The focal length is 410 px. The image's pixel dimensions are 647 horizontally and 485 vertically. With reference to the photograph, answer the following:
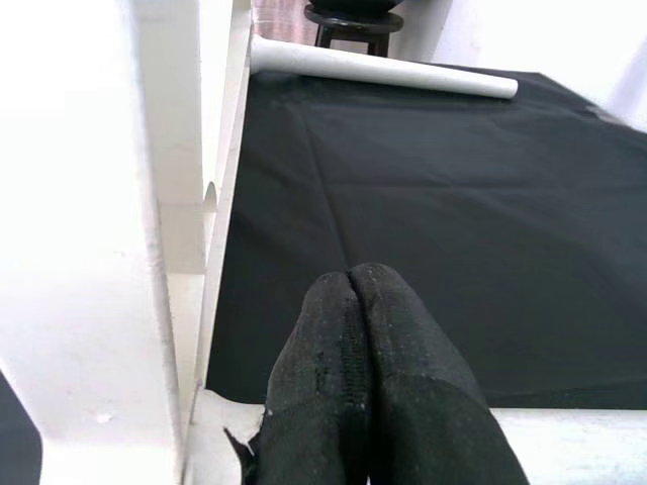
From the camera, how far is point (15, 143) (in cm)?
6.3

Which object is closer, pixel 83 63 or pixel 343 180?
pixel 83 63

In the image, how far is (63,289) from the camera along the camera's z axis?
0.08m

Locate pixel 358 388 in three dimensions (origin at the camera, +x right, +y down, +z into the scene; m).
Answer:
(0.005, 0.022, 0.061)

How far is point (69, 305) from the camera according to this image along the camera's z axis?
0.265 ft

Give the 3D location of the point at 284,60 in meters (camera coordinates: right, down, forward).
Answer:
(-0.059, -0.254, 0.574)

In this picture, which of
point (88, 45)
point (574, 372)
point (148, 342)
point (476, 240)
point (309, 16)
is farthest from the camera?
point (309, 16)

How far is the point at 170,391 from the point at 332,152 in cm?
38.4

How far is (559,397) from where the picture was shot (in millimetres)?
250

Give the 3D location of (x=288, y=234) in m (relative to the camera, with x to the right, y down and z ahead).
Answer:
(-0.031, -0.005, 0.333)

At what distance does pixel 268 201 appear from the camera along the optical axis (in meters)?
0.36

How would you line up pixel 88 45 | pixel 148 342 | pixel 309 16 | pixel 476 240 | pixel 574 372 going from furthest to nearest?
pixel 309 16
pixel 476 240
pixel 574 372
pixel 148 342
pixel 88 45

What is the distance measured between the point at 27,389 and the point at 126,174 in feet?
0.20

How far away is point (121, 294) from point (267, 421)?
40 mm

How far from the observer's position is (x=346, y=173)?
42.5 cm

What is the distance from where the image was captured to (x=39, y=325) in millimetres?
83

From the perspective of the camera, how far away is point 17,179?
0.217ft

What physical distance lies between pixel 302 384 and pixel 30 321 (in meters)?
0.06

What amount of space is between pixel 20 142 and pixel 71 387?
0.196 ft

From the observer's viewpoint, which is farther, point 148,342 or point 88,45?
point 148,342

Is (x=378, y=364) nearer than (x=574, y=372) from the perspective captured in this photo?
Yes

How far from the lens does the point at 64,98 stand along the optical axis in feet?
0.20

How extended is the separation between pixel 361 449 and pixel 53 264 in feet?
0.21
